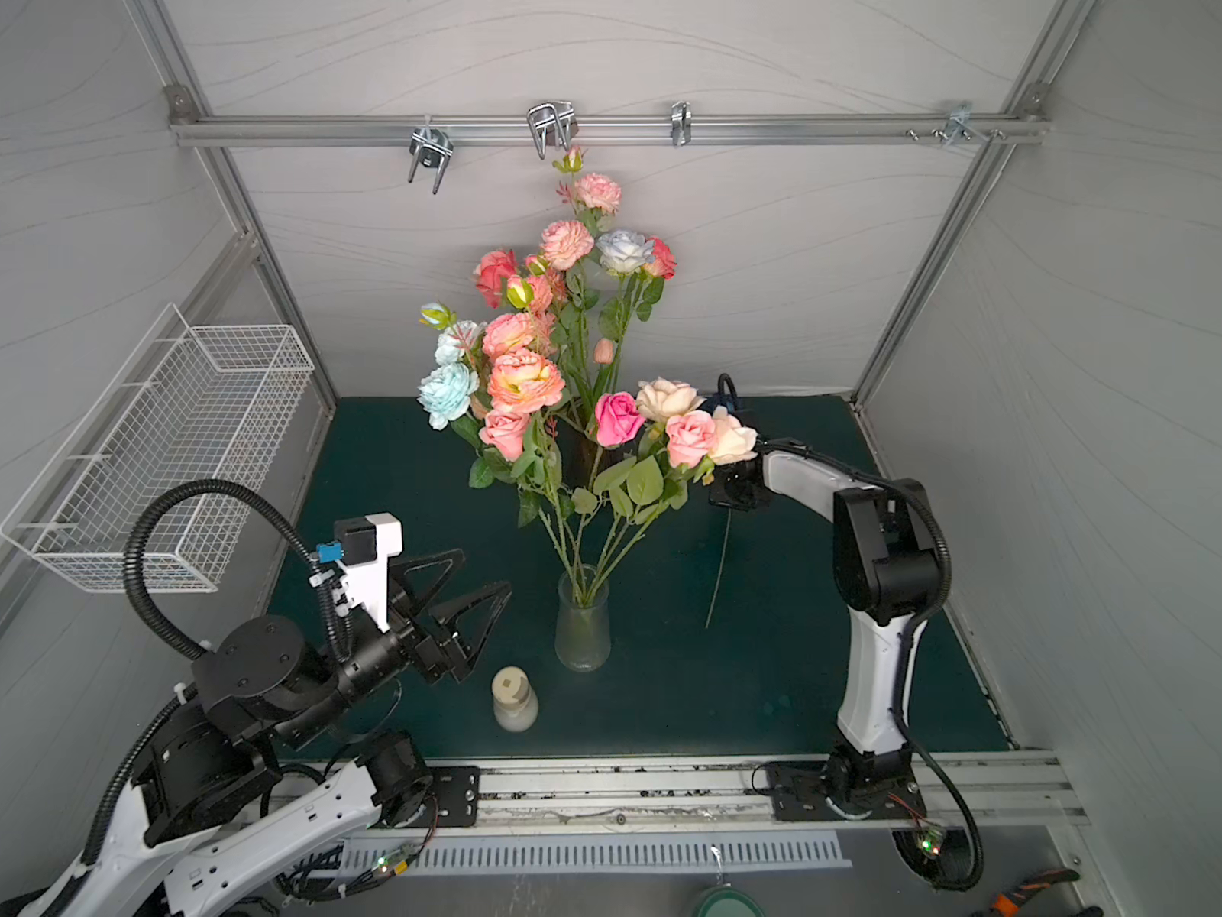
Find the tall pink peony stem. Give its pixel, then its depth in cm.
(567, 246), 76.0 cm
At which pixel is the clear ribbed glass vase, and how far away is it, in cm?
(582, 643), 88.7 cm
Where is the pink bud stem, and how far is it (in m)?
(603, 353), 0.903 m
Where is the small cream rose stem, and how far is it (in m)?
(660, 398), 0.650 m
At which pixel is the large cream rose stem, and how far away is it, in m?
(735, 444), 0.617 m
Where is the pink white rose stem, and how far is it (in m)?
(691, 435), 0.591 m
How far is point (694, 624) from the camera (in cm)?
91.4
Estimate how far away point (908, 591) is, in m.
0.569
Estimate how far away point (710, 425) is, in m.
0.611
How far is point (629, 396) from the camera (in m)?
0.608
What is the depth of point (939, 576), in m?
0.513
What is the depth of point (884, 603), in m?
0.567
